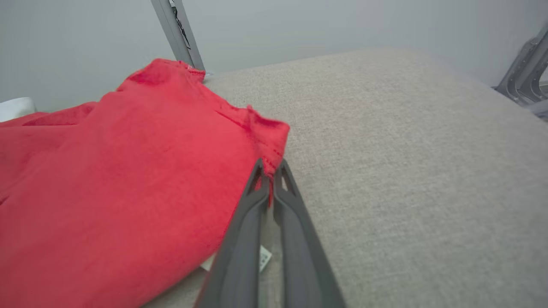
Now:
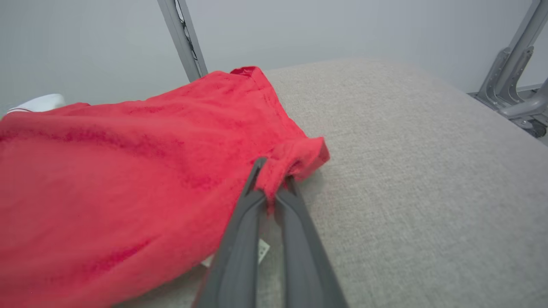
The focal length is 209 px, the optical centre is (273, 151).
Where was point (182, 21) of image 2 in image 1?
[172, 6]
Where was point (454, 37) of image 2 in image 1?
[478, 24]
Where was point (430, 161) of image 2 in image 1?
[492, 212]
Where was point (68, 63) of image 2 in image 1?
[47, 54]
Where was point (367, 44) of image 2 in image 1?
[382, 31]
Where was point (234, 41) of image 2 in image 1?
[232, 27]
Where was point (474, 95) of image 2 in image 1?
[494, 89]
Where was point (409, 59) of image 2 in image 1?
[427, 48]
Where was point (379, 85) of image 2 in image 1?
[410, 90]
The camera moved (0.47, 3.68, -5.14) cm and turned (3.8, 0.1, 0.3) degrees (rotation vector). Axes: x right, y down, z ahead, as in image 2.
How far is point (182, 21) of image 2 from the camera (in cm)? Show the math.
Same point in image 1: (172, 6)
Lens distortion: small
With the camera's turn undone = (172, 6) rotated by (-3.8, -0.1, -0.3) degrees = (175, 26)
Disparity in x = 175 - 182 = -7 px, too small to triangulate
Depth by eye ≈ 54.0 cm
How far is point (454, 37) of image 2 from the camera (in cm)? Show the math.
Same point in image 1: (478, 24)
Lens distortion: too large to triangulate
Depth by eye ≈ 59.3 cm
